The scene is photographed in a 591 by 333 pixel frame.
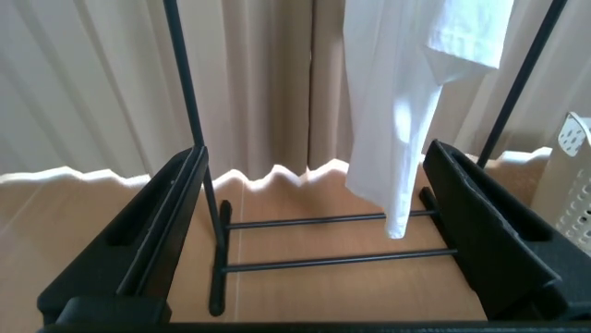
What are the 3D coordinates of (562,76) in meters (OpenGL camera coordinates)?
(0.976, 0.319, -1.076)

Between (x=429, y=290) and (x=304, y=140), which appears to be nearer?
(x=429, y=290)

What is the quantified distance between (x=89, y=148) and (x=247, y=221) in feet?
2.228

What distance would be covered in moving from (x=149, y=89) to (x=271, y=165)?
51.3 centimetres

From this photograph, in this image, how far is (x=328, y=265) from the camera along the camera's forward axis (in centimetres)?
90.2

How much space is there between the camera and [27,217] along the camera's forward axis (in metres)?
1.093

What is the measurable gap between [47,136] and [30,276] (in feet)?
1.653

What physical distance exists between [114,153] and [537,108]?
64.42 inches

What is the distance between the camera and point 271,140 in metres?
1.148

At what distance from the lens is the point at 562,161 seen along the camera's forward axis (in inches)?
34.82

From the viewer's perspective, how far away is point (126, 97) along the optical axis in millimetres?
995

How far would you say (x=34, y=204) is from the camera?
1.145m

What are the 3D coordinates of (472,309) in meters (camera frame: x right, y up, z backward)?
(0.484, -0.386, -0.798)

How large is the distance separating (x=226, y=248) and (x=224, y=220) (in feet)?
0.380

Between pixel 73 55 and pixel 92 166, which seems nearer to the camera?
pixel 73 55

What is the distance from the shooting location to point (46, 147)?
3.762 ft

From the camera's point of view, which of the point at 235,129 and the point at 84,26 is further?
the point at 235,129

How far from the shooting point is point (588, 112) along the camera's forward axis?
46.82 inches

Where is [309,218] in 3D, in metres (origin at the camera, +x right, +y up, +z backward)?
(0.062, -0.183, -1.039)

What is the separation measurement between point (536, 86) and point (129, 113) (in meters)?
1.454

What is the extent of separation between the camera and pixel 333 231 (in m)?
1.003
